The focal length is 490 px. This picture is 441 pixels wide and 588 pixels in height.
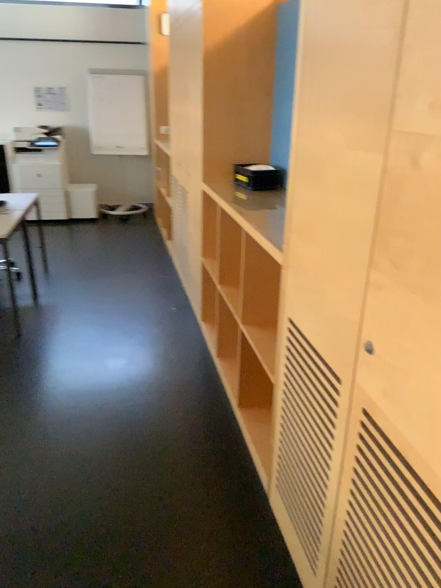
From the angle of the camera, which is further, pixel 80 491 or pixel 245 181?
pixel 245 181

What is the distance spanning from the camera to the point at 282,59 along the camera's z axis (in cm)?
283

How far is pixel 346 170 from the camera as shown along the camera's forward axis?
1.21 metres

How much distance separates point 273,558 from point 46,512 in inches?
36.3

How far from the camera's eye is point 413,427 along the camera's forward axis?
982mm

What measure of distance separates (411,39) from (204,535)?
177 centimetres

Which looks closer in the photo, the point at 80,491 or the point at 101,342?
the point at 80,491

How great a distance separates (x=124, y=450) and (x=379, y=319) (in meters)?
1.63

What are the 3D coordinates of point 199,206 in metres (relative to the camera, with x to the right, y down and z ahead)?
(-0.14, -0.59, 3.55)

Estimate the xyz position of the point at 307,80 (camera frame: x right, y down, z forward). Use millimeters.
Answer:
(250, -587, 1385)

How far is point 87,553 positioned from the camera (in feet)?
5.91

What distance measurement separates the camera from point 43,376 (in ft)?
9.55

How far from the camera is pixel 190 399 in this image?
8.93ft

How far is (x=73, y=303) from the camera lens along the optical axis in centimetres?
392

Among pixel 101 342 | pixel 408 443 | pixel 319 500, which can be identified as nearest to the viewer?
pixel 408 443

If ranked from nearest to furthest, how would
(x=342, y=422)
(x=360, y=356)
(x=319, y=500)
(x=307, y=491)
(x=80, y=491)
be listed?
(x=360, y=356) → (x=342, y=422) → (x=319, y=500) → (x=307, y=491) → (x=80, y=491)

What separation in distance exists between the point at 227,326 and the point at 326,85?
70.6 inches

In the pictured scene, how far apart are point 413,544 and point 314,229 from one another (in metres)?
0.84

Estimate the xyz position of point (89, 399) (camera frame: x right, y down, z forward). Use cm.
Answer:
(-72, 62, 271)

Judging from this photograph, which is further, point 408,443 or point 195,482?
point 195,482

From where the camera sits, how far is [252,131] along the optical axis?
10.2ft

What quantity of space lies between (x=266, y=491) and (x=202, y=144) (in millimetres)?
2054

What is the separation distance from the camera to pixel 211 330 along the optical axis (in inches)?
134
